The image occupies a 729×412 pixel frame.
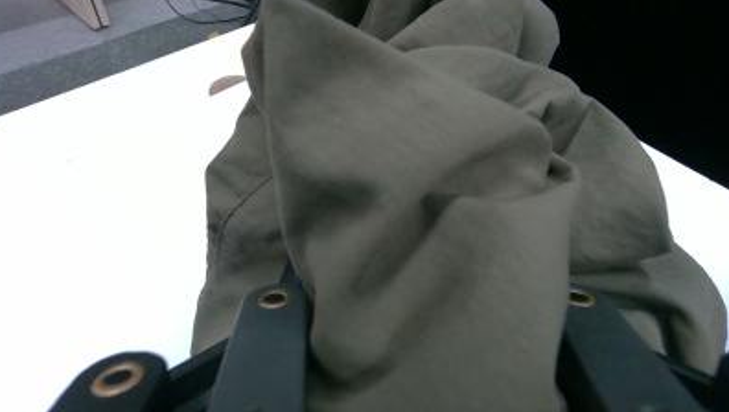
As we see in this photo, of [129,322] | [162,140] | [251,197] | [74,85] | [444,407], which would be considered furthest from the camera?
[74,85]

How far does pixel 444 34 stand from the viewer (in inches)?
4.12

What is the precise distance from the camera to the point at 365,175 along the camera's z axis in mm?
71

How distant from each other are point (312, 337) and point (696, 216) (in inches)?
16.25

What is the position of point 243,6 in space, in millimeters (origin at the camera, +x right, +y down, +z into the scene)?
(-500, -828, 1653)

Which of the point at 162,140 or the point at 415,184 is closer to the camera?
the point at 415,184

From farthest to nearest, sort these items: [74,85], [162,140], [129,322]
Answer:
[74,85]
[162,140]
[129,322]

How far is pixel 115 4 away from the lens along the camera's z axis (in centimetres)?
157.2

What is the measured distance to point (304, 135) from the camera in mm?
75

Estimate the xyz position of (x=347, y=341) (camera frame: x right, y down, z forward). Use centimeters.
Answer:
(-0.3, 2.3, 6.6)

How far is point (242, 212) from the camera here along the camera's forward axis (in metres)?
0.12

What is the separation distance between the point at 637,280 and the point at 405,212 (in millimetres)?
67

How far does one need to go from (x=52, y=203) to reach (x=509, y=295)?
308mm

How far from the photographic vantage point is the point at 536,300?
0.06 m

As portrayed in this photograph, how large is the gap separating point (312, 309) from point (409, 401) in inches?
1.00

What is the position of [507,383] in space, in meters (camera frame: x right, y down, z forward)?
(0.022, 0.027, 0.060)

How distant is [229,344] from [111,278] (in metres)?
0.22

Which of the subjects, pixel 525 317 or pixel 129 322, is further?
pixel 129 322

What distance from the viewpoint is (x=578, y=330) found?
0.07 m

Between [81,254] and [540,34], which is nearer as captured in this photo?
[540,34]

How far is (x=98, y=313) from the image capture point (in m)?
0.23

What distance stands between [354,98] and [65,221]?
0.27 meters

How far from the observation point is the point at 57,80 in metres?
1.28
